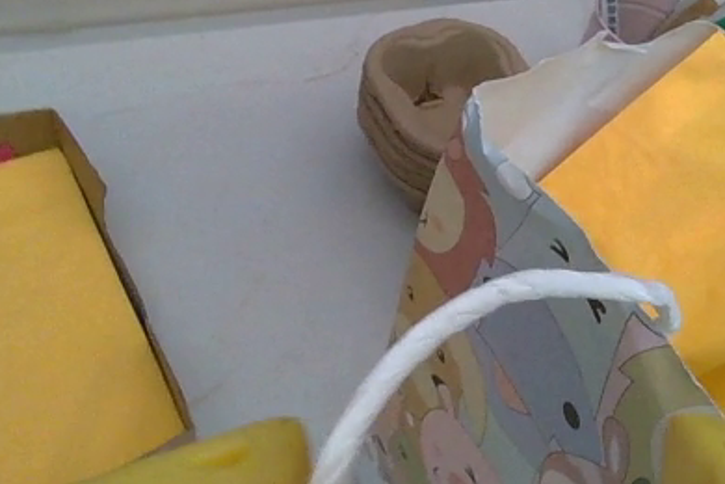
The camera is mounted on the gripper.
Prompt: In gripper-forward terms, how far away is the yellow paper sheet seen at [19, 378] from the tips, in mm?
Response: The yellow paper sheet seen at [19, 378]: 191 mm.

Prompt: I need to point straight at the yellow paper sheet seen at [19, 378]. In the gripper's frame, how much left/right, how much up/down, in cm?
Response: To line the gripper up with the yellow paper sheet seen at [19, 378] in its own frame, it should move 21.2 cm to the left and 15.5 cm down.

